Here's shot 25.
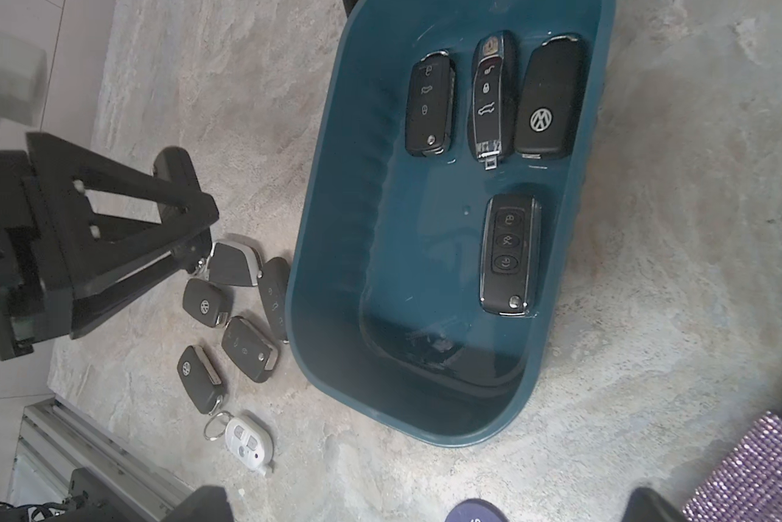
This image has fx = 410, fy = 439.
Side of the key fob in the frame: right.
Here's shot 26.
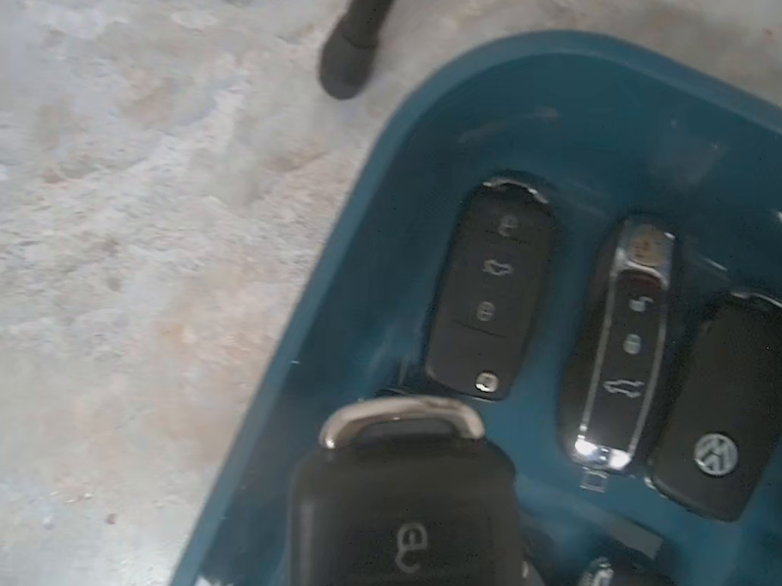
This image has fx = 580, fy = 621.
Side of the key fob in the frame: right.
